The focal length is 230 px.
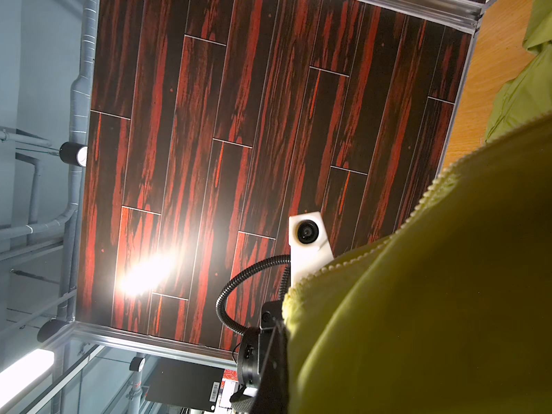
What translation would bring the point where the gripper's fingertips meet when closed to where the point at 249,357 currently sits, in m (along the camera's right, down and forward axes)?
(-0.031, 0.104, 0.159)

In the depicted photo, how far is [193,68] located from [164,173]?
10.98 inches

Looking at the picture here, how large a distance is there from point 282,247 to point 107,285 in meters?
0.542

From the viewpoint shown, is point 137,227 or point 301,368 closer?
point 301,368

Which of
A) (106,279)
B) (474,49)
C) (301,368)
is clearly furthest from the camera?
(106,279)

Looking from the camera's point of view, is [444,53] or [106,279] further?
[106,279]

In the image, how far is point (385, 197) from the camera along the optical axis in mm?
662

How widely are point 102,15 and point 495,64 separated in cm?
94.0

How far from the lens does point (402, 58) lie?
606mm

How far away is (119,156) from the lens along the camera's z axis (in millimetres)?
664

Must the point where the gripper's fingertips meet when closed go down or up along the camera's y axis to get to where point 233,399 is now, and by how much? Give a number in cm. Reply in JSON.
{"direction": "down", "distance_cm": 13.4}

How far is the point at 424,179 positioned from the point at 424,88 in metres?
0.237

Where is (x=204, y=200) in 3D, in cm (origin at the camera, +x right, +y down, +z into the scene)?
(-20.3, -1.7, 67.5)

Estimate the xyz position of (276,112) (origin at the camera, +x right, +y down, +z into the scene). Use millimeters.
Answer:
(3, -244, 634)

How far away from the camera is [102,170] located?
0.672m

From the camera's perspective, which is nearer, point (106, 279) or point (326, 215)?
point (326, 215)

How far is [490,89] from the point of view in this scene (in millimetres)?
464

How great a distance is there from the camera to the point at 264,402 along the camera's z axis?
0.062 metres

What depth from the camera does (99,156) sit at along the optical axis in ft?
2.186

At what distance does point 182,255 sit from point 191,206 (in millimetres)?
142

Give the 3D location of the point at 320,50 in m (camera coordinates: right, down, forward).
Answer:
(0.120, -0.394, 0.609)

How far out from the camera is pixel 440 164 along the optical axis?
641mm

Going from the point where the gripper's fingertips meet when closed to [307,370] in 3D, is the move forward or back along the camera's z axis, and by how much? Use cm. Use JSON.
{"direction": "back", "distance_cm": 2.0}

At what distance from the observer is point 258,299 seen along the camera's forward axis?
28.00 inches

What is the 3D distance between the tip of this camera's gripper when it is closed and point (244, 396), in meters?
0.194

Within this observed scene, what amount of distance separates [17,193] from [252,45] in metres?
2.395

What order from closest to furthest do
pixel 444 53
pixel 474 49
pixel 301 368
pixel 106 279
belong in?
pixel 301 368
pixel 474 49
pixel 444 53
pixel 106 279
